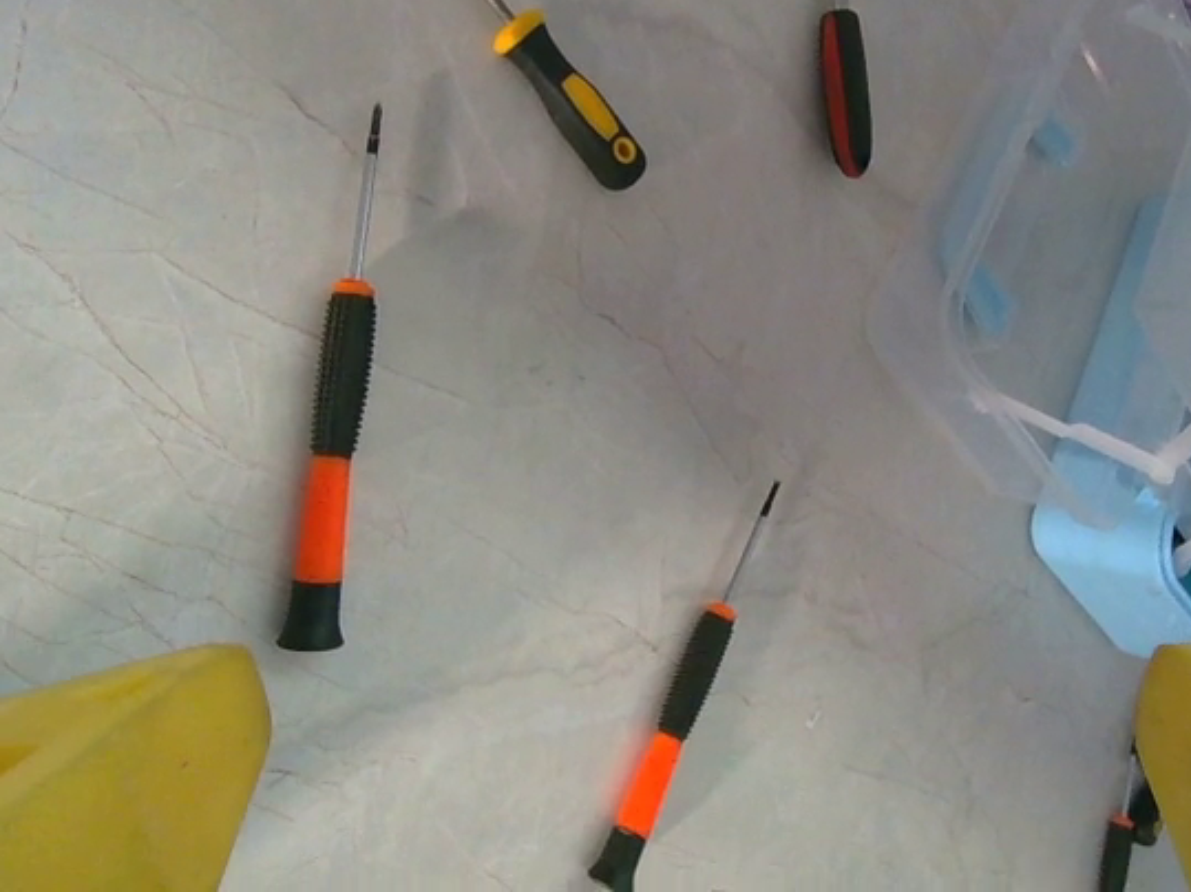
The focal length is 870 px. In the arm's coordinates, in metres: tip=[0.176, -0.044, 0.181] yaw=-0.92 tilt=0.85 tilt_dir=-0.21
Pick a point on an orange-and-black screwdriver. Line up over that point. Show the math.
Orange-and-black screwdriver: at (345, 356)
Where the gripper would land: (268, 535)
Error right in the picture ~ 0.015 m
Error up in the picture ~ 0.045 m
Picture right, in the arm's axes = (cos(yaw), sin(yaw)) = (cos(-0.92), sin(-0.92)) = (0.606, -0.796)
Picture up, in the arm's axes = (-sin(yaw), cos(yaw)) = (0.796, 0.606)
Move = error right * picture right + error up * picture up = 0.015 * (0.606, -0.796) + 0.045 * (0.796, 0.606) = (0.045, 0.015) m
New position = tip + move = (0.176, -0.044) + (0.045, 0.015) = (0.221, -0.029) m
Distance to move = sqrt(0.045**2 + 0.015**2) = 0.047 m
Lined up to begin with (within 0.02 m)? 0.047 >= 0.02, so no
